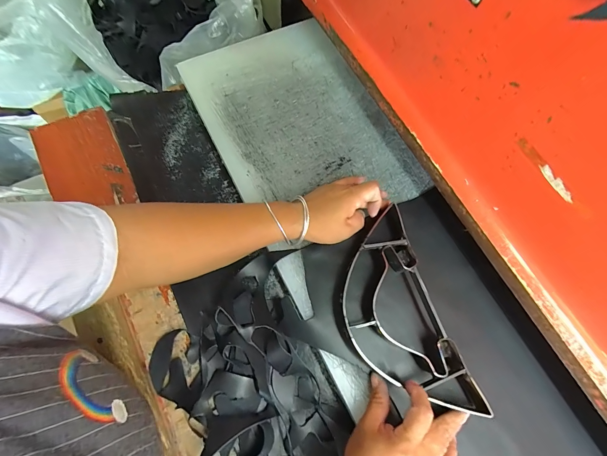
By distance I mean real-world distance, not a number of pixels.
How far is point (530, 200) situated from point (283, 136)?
331mm

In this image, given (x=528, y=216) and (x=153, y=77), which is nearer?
(x=528, y=216)

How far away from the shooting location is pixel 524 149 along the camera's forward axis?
0.958 ft

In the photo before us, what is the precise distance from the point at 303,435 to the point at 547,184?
15.47 inches

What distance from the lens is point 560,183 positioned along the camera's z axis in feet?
0.91

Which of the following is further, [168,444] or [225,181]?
[225,181]

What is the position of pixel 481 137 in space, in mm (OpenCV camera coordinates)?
(199, -101, 327)

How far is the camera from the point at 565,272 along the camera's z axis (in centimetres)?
30.3

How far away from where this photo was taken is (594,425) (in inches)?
17.58

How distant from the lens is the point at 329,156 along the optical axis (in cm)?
45.2

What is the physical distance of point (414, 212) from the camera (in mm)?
435

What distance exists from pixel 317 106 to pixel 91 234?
1.214ft

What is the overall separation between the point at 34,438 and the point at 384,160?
0.46 m

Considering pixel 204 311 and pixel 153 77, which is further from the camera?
pixel 153 77

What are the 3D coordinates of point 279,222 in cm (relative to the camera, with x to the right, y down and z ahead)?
(-2.9, -0.7, 35.6)

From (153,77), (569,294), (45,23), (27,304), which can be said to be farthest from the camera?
(153,77)

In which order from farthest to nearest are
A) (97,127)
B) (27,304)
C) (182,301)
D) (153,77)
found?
(153,77)
(97,127)
(182,301)
(27,304)

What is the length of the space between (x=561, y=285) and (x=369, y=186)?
0.23 meters

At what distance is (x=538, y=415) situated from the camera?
0.36 metres

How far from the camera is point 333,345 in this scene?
0.37 meters

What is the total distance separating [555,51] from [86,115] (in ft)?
1.89

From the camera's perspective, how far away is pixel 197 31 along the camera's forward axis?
496 millimetres

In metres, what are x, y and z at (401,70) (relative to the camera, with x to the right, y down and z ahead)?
(0.128, -0.205, 0.380)
